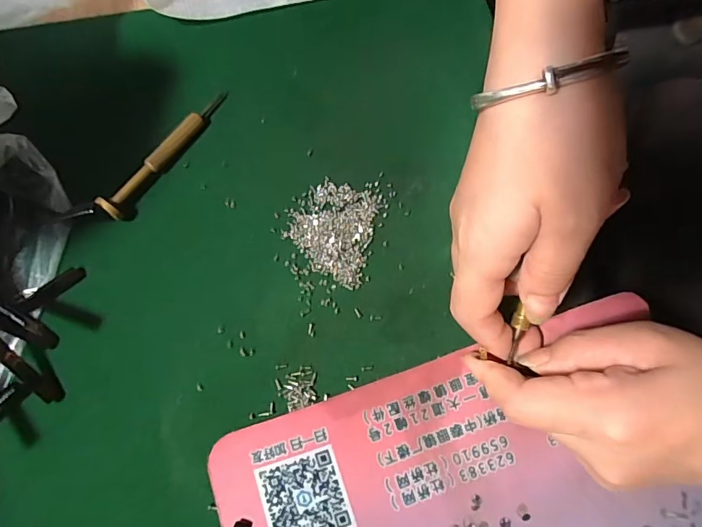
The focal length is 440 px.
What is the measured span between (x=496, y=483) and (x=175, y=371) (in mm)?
168

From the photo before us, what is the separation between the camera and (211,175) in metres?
0.25

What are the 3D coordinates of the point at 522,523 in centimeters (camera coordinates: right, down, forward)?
(8.0, 12.2, 20.8)

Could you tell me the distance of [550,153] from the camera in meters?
0.15

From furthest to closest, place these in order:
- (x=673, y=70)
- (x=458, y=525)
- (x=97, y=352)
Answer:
(x=673, y=70) > (x=97, y=352) > (x=458, y=525)

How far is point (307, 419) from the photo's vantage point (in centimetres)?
21.4

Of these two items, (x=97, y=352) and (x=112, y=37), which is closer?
(x=97, y=352)

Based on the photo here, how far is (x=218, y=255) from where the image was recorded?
24.2cm

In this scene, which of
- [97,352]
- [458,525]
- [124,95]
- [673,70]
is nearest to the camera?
[458,525]

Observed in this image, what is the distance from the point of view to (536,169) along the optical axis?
0.493 ft

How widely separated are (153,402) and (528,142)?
209 millimetres

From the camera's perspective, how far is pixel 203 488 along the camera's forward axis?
0.21m

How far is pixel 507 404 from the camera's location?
188mm

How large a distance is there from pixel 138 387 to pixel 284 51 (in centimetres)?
20.9

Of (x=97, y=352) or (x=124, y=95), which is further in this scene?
(x=124, y=95)

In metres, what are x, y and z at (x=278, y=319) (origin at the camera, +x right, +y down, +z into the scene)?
(-0.038, 0.030, 0.234)

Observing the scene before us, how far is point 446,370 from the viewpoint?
0.739ft

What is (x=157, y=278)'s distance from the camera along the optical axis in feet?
0.78

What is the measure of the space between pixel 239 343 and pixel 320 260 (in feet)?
0.20

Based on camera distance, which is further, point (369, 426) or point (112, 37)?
point (112, 37)

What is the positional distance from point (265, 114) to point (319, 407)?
168mm

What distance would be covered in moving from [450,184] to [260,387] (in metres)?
0.15

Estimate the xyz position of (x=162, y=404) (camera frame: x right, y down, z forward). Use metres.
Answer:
(-0.095, 0.071, 0.224)
